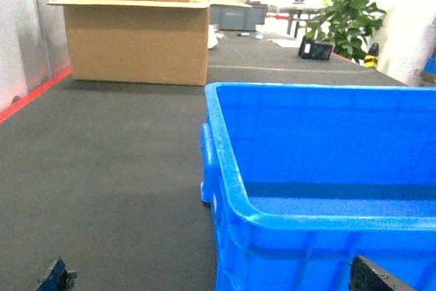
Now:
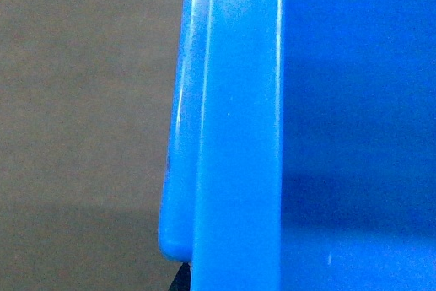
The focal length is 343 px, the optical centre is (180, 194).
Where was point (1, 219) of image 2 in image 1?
[96, 261]
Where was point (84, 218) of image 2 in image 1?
[174, 257]
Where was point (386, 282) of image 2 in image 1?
out of view
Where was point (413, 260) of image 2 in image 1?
out of view
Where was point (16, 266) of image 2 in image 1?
out of view
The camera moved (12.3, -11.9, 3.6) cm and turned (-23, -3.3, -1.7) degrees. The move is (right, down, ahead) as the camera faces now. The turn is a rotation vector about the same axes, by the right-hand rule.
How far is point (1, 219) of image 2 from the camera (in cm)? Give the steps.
In image 1: (96, 261)
Lens distortion: small
With the camera's turn undone = (96, 261) rotated by (23, 3.3, 1.7) degrees = (117, 119)
Disparity in x = 117 − 1 = 116 px
Pixels from centre = 117 − 180 = -63 px
Depth = (focal length × move right − pixels from centre × move ahead) ÷ disparity = (343 × 12.3 − (-63) × 3.6) ÷ 116 = (4218.9 − (-226.8)) ÷ 116 = 4445.7 ÷ 116 = 38.3 cm
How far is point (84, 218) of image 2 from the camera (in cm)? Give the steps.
In image 1: (174, 257)
Lens distortion: small
With the camera's turn undone = (174, 257) rotated by (23, 3.3, 1.7) degrees = (194, 117)
Disparity in x = 194 − 84 = 110 px
Pixels from centre = 194 − 180 = 14 px
Depth = (focal length × move right − pixels from centre × move ahead) ÷ disparity = (343 × 12.3 − 14 × 3.6) ÷ 110 = (4218.9 − 50.4) ÷ 110 = 4168.5 ÷ 110 = 37.9 cm
